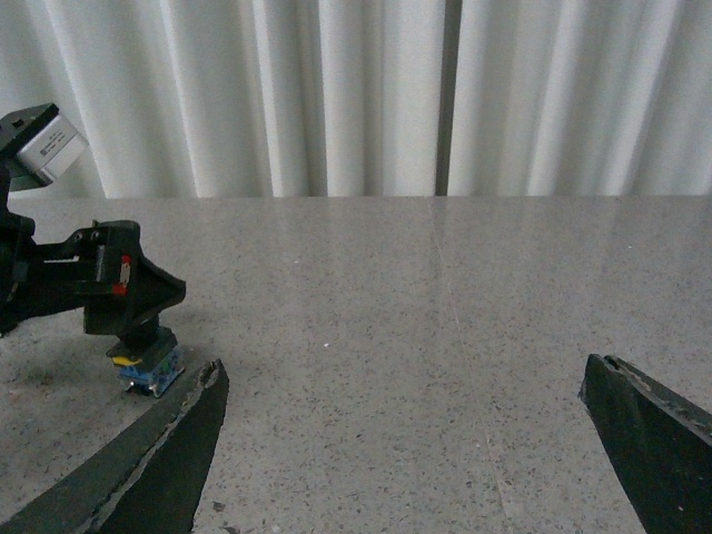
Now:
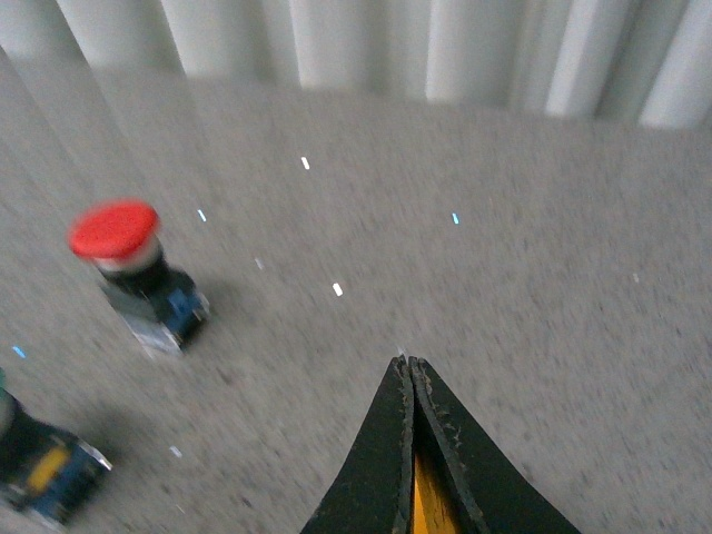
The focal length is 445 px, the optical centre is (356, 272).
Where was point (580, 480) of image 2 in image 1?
[253, 335]
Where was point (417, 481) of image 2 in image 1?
on the gripper
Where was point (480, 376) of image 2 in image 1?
[210, 310]
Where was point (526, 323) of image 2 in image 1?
[242, 286]
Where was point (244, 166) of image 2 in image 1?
hidden
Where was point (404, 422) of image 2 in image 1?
on the gripper
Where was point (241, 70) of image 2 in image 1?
[70, 194]
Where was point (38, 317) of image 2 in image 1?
out of view
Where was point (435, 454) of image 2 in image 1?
on the gripper
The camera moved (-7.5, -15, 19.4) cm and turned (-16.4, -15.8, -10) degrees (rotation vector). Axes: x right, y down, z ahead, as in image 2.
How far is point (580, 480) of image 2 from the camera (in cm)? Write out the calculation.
Same point in image 1: (253, 335)
Lens distortion: small
Without the rotation = (253, 335) rotated by (16.4, 15.8, 10) degrees = (380, 199)
Shift in y = 199 - 480 = -281 px
Pixels from centre = 199 - 272 = -73 px
Depth = (focal length · move down - pixels from centre · move ahead) / shift = (445 · (-15) - (-73) · 19.4) / (-281) = (-6675 - (-1416.2)) / (-281) = -5258.8 / (-281) = 18.7 cm
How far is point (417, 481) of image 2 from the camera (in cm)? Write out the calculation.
Same point in image 1: it moves with the camera, so can't triangulate
Depth ≈ 8.5 cm
